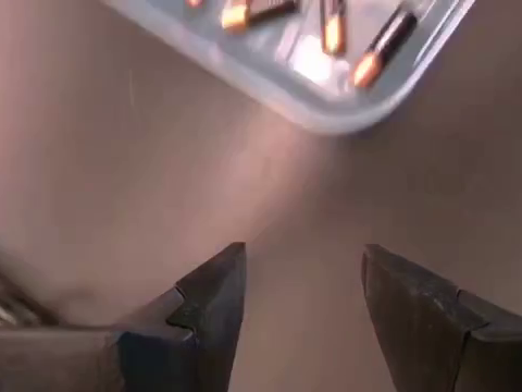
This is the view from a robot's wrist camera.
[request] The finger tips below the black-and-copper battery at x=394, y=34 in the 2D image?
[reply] Yes.
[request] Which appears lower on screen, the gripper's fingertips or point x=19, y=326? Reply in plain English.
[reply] In the shot, point x=19, y=326 appears lower than the gripper's fingertips.
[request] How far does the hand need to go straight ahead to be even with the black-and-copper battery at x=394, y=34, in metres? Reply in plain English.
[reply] For the fingertips to be even with the black-and-copper battery at x=394, y=34, the arm must advance 0.122 metres.
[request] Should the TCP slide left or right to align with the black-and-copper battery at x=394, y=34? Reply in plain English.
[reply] With the gripper as reference, the black-and-copper battery at x=394, y=34 sits to the right.
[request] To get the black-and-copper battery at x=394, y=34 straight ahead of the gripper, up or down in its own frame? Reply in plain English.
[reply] In the end effector's frame, the vertical direction toward the black-and-copper battery at x=394, y=34 is up.
